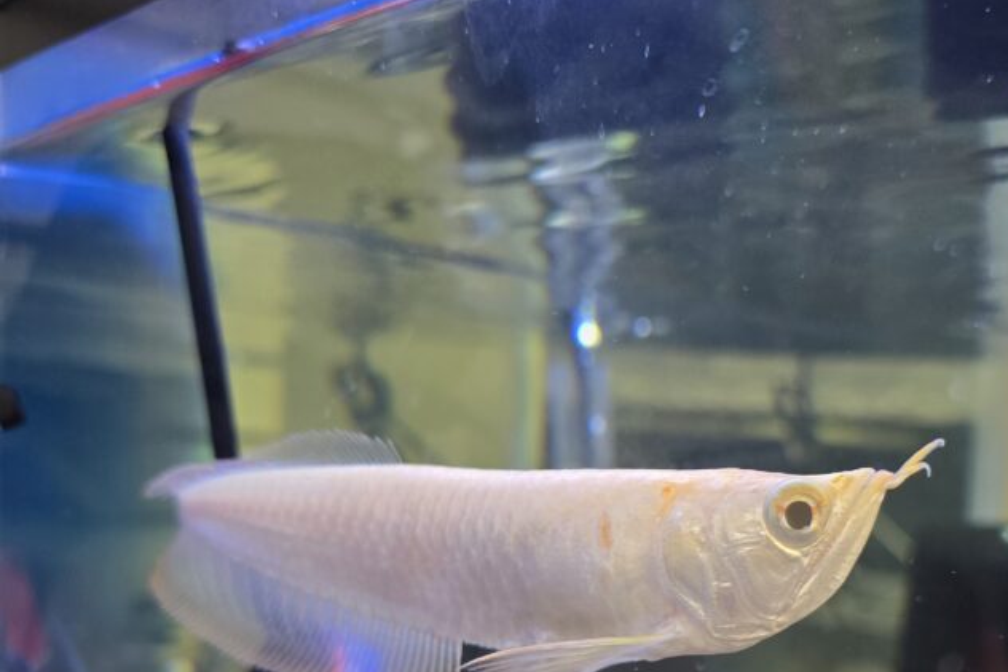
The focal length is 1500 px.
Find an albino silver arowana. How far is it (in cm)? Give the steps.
Pixel: (493, 564)
Edges: (153, 577), (860, 551)
Size in pixels = √((860 - 153)² + (577 - 551)²) = 707 px
True size ≈ 13.0 cm
Depth = focal length · true size / size in pixels = 1500 · 13.0 / 707 = 27.6 cm
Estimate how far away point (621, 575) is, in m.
0.256
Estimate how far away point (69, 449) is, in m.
0.452
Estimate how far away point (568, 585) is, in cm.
26.1
